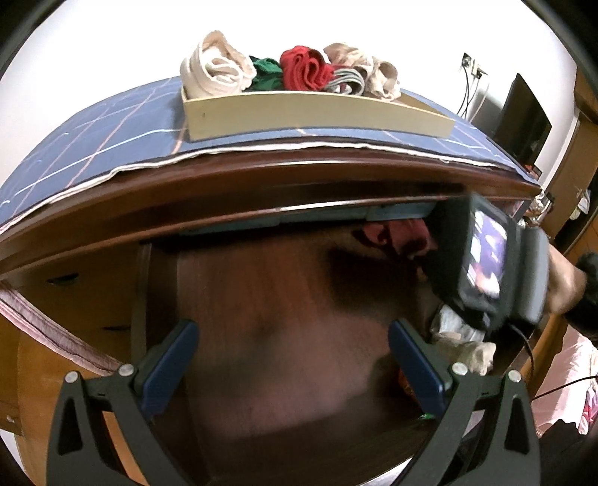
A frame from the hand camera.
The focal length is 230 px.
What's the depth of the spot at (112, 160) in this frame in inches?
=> 4.7
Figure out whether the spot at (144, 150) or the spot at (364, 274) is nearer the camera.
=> spot at (144, 150)
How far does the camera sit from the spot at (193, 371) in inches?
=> 6.9
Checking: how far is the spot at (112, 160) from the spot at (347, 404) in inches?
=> 11.2
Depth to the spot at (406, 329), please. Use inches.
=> 3.6
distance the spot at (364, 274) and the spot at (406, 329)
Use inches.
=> 7.0
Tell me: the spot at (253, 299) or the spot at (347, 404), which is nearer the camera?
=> spot at (347, 404)
